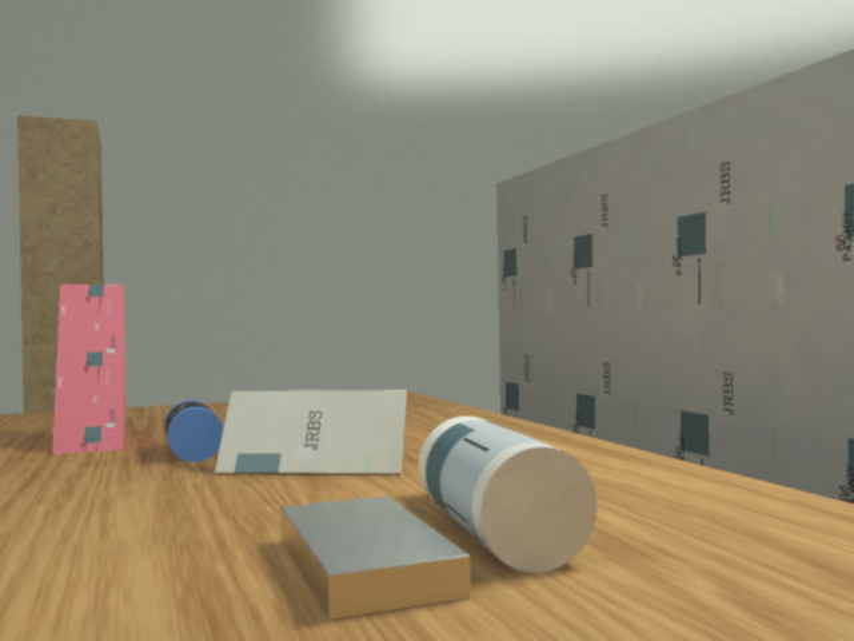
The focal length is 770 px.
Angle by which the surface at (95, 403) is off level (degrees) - 61 deg
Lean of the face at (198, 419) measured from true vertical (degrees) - 0 deg
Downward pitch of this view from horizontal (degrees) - 0 deg
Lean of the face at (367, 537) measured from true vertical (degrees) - 90 deg
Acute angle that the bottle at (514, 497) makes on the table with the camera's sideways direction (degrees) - 75 deg
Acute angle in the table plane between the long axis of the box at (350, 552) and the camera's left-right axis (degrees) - 70 deg
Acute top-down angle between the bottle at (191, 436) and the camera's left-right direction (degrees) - 69 deg
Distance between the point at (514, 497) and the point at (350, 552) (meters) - 0.092 m
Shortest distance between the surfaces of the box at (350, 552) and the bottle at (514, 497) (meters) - 0.019 m
